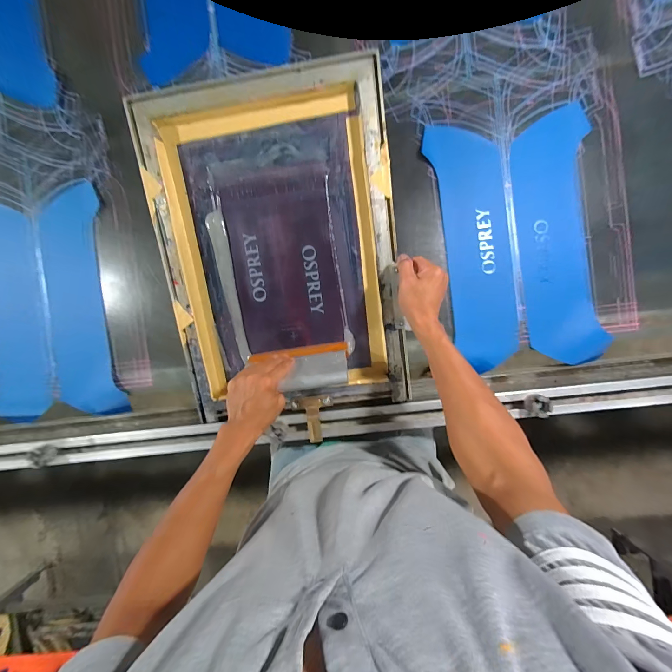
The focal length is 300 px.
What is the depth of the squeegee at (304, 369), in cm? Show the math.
Edge pixels: (248, 362), (349, 348)
True span ≈ 18.1 cm
Span in pixels = √((349 - 248)² + (362 - 348)²) = 102 px
Distance from the camera = focal length · true span / span in pixels = 300 · 18.1 / 102 = 53.2 cm
